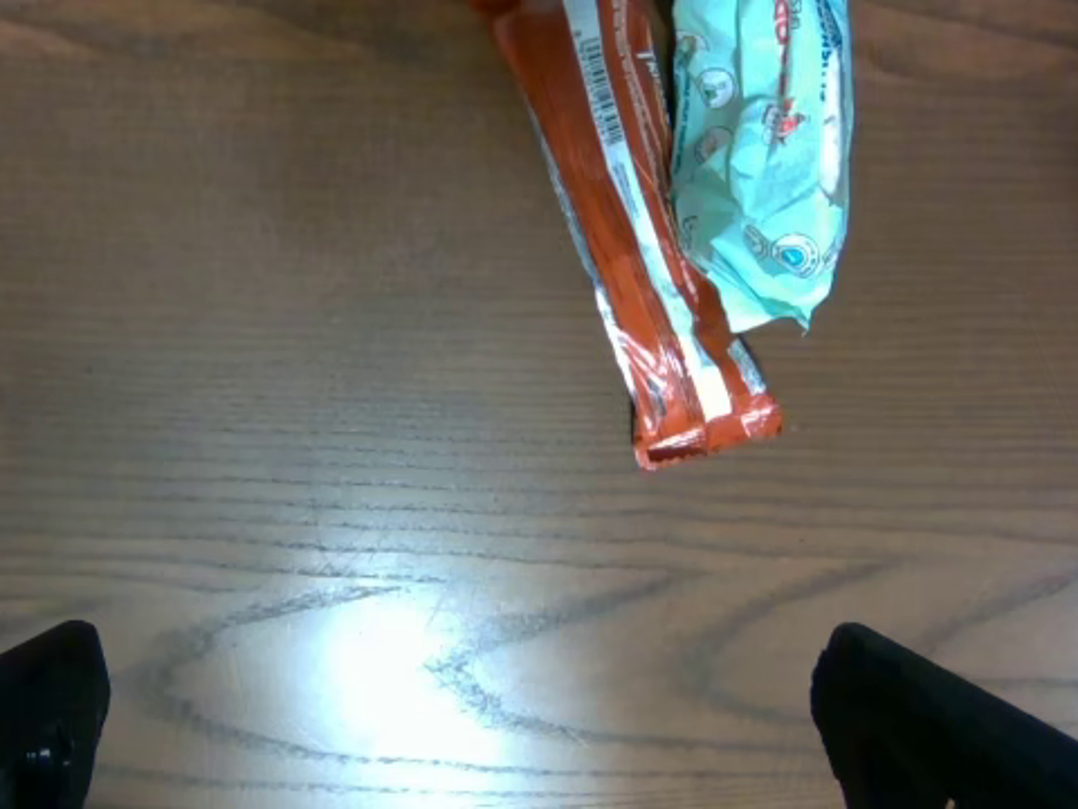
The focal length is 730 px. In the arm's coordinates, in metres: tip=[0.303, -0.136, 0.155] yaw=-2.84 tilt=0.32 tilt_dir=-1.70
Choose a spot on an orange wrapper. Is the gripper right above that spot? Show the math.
Orange wrapper: pixel (578, 46)
Going straight down, the gripper lands at: (391, 422)
Gap right in the image ~ 0.055 m
Gap up in the image ~ 0.118 m
Image right, in the arm's axes = (cos(yaw), sin(yaw)) = (cos(-2.84), sin(-2.84)) = (-0.955, -0.297)
Image up, in the arm's axes = (-sin(yaw), cos(yaw)) = (0.297, -0.955)
Move = gap right * image right + gap up * image up = 0.055 * (-0.955, -0.297) + 0.118 * (0.297, -0.955) = (-0.017, -0.129) m
New position = tip + move = (0.303, -0.136) + (-0.017, -0.129) = (0.286, -0.265) m
Distance to move = sqrt((-0.017)**2 + (-0.129)**2) = 0.130 m
Lined up (within 0.02 m)? 0.130 >= 0.02, so no
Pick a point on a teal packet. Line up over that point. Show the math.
Teal packet: pixel (762, 48)
Going straight down, the gripper lands at: (391, 422)
Gap right in the image ~ 0.103 m
Gap up in the image ~ 0.115 m
Image right, in the arm's axes = (cos(yaw), sin(yaw)) = (cos(-2.84), sin(-2.84)) = (-0.955, -0.297)
Image up, in the arm's axes = (-sin(yaw), cos(yaw)) = (0.297, -0.955)
Move = gap right * image right + gap up * image up = 0.103 * (-0.955, -0.297) + 0.115 * (0.297, -0.955) = (-0.064, -0.140) m
New position = tip + move = (0.303, -0.136) + (-0.064, -0.140) = (0.239, -0.276) m
Distance to move = sqrt((-0.064)**2 + (-0.140)**2) = 0.154 m
Lined up to begin with (within 0.02 m)? 0.154 >= 0.02, so no
